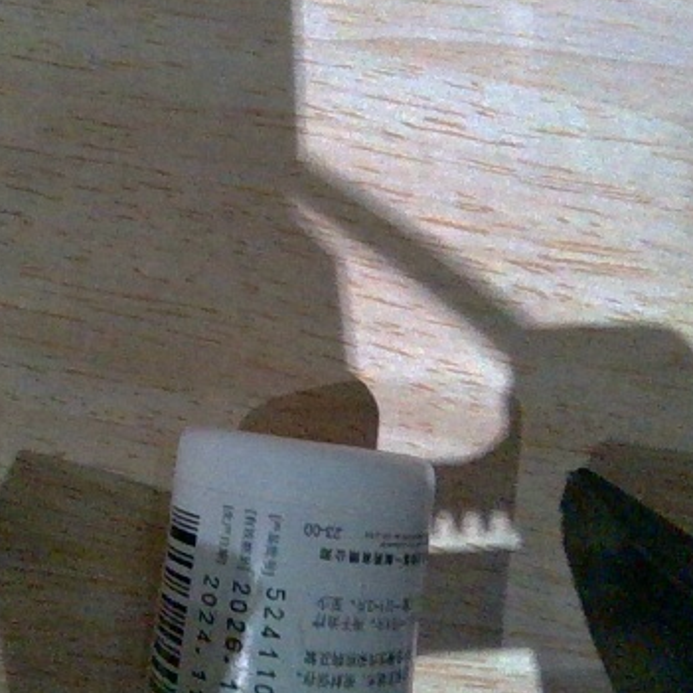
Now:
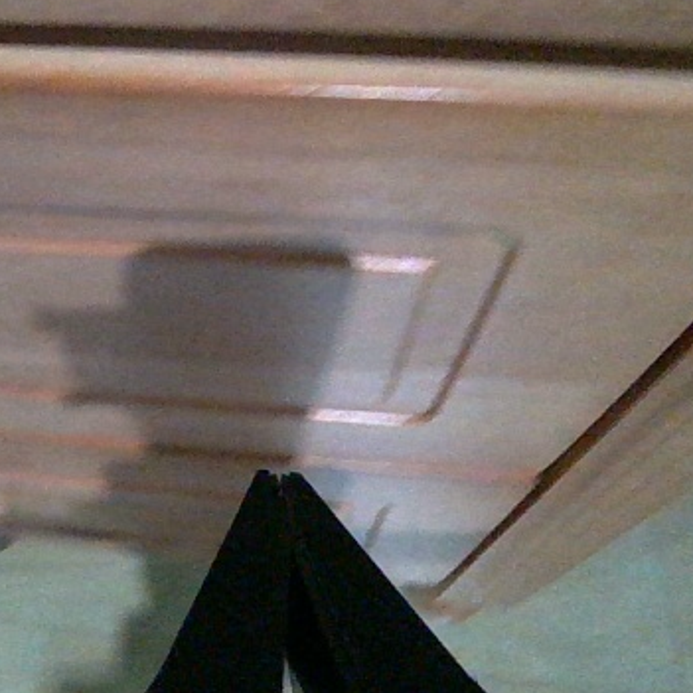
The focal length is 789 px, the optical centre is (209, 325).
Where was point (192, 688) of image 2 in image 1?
on the gripper
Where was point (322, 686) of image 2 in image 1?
on the gripper
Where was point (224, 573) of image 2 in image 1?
on the gripper
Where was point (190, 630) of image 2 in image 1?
on the gripper
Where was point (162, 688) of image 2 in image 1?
on the gripper
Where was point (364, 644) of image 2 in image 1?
on the gripper
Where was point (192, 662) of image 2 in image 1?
on the gripper
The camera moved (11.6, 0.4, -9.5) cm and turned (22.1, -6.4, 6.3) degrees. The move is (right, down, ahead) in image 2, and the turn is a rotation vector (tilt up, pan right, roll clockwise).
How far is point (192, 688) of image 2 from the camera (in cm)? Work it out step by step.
In image 1: it moves with the camera, so can't triangulate
Depth: about 6.4 cm
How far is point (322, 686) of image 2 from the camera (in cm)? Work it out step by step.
In image 1: it moves with the camera, so can't triangulate
Depth: about 7.4 cm
